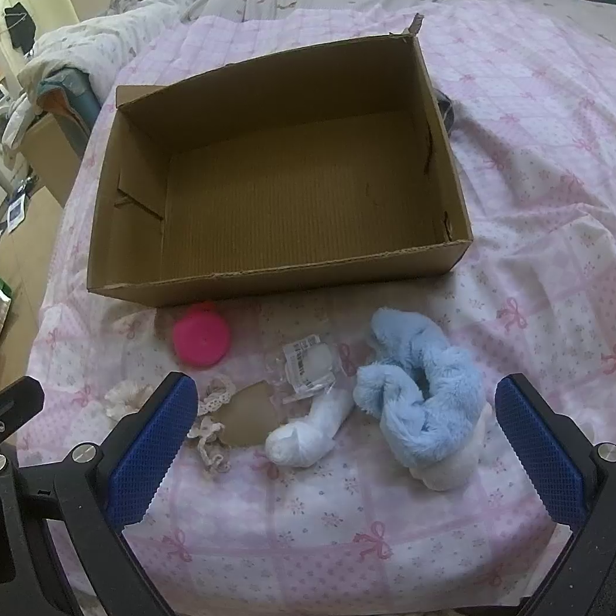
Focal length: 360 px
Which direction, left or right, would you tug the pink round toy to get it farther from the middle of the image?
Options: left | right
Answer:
left
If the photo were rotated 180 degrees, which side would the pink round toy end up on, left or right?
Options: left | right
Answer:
right
